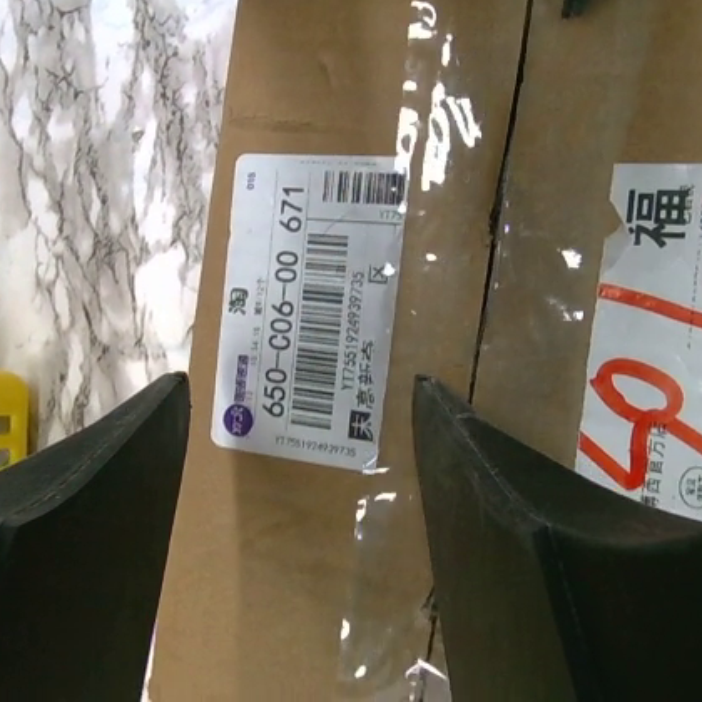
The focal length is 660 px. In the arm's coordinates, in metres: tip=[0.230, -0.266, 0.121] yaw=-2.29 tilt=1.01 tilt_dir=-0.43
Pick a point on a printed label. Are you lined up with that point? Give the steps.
Printed label: at (316, 224)
Where the gripper would land if lowered straight down: (317, 389)
Gap right in the picture ~ 0.001 m
Gap up in the picture ~ 0.040 m
Picture right, in the arm's axes = (cos(yaw), sin(yaw)) = (cos(-2.29), sin(-2.29)) = (-0.659, -0.752)
Picture up, in the arm's axes = (-sin(yaw), cos(yaw)) = (0.752, -0.659)
Move = gap right * picture right + gap up * picture up = 0.001 * (-0.659, -0.752) + 0.040 * (0.752, -0.659) = (0.029, -0.027) m
New position = tip + move = (0.230, -0.266) + (0.029, -0.027) = (0.259, -0.293) m
Length of the move = sqrt(0.029**2 + (-0.027)**2) = 0.040 m
Lined up (within 0.02 m)? 0.040 >= 0.02, so no
